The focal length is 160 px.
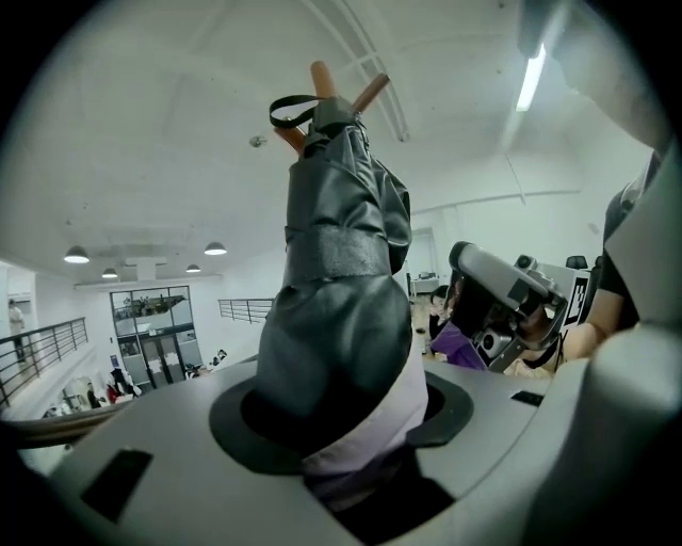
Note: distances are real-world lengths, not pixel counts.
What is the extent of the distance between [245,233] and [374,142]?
13.239ft

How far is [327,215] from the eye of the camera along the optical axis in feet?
0.281

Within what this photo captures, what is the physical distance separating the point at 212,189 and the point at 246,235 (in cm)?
183.7

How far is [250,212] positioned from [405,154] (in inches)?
148.71

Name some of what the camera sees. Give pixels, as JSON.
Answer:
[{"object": "umbrella", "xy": [341, 289]}]

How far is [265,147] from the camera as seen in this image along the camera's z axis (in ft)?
6.793

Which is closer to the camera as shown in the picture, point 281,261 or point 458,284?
point 458,284

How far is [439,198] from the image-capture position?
2.048 meters

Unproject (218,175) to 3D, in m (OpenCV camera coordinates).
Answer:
(-2.290, -1.836, 2.303)

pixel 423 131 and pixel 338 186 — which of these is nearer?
pixel 338 186

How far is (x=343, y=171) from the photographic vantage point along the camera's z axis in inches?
3.56

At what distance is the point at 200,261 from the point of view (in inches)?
192.60

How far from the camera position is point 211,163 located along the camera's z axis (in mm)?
1986

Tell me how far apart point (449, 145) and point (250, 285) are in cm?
569.0

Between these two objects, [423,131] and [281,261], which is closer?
[423,131]

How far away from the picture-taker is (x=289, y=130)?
0.112 m

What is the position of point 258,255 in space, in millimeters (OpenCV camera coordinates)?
(-2279, -490, 4124)

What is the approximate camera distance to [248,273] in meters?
4.460
